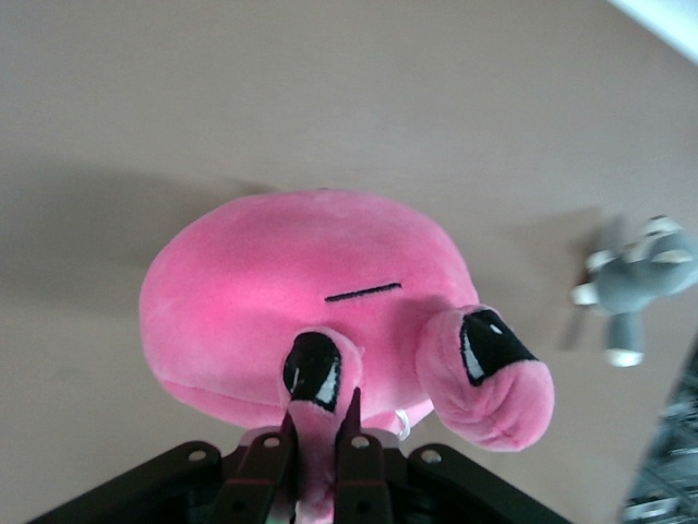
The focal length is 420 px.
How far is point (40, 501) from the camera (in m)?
0.515
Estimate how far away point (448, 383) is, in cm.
16.1
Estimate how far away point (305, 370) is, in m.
0.139
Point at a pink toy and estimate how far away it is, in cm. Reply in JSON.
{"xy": [289, 300], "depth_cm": 17.0}
